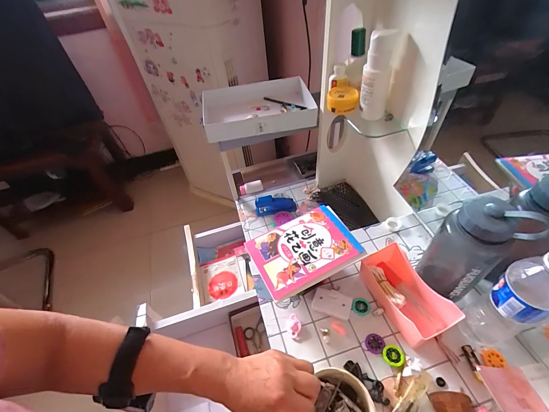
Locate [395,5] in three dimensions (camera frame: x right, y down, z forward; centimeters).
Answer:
(22.4, -36.9, 51.3)

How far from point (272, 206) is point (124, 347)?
1.995 ft

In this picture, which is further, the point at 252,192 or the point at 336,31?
the point at 252,192

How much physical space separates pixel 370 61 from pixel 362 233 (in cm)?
34.7

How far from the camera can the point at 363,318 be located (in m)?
0.487

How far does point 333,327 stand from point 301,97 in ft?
2.314

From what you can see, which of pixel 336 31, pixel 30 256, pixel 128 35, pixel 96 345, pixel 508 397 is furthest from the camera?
pixel 30 256

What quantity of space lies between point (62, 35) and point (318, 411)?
8.827 ft

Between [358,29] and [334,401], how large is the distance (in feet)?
2.214

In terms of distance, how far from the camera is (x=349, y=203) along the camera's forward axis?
86.3 cm

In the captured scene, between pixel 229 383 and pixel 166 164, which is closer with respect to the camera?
pixel 229 383

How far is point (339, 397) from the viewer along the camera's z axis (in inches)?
15.57

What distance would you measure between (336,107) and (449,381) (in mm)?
552

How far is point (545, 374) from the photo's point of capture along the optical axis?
41.6 centimetres

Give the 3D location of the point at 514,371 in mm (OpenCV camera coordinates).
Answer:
(361, 248, 419)

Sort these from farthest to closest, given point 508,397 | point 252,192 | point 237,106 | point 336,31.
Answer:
point 252,192, point 237,106, point 336,31, point 508,397

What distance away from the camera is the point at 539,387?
404 millimetres

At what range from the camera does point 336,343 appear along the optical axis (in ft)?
1.527

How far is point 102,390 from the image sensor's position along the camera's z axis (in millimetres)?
305

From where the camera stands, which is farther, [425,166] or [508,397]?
[425,166]

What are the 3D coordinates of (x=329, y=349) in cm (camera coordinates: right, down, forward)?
(9.2, 23.7, 46.0)

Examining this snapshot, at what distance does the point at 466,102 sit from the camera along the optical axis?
219.8 centimetres

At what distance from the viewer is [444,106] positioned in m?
0.928
